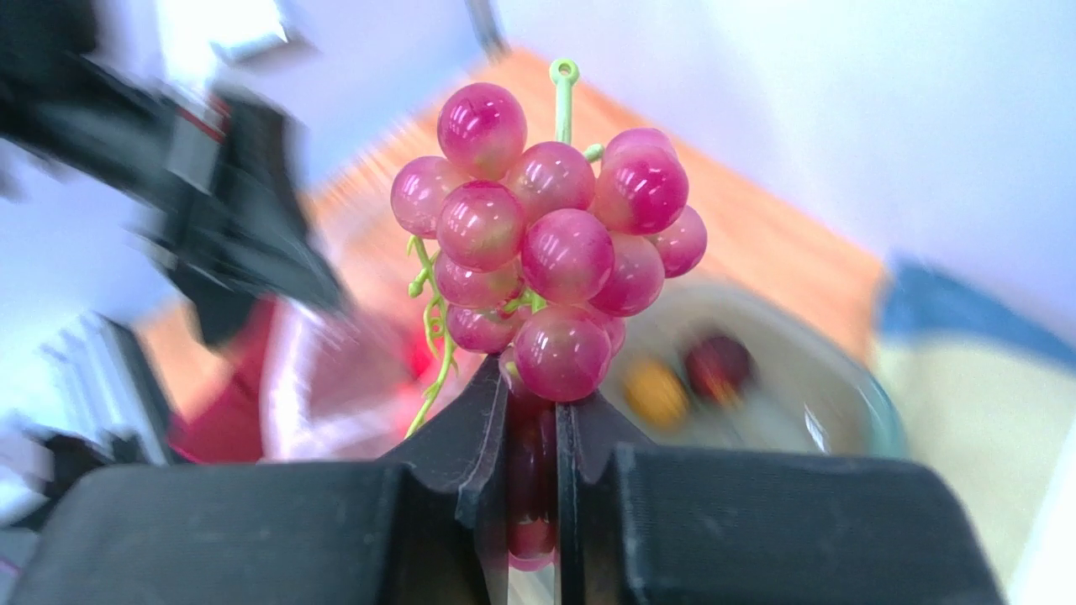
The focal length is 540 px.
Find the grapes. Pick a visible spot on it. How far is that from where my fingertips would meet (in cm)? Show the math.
Where the fingertips would meet: at (528, 363), depth ≈ 14.9 cm
Grapes: at (550, 253), depth ≈ 10.6 cm
Forward = object depth - fingertip depth = 10.6 - 14.9 = -4.3 cm
Right of the fingertips ≈ 0.4 cm
Down from the fingertips ≈ -2.6 cm
Distance = sqrt(forward^2 + right^2 + down^2) = sqrt((-4.3)^2 + 0.4^2 + (-2.6)^2) = 5.0 cm
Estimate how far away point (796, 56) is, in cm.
48.2
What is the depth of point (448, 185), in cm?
12.3
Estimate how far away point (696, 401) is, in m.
0.522
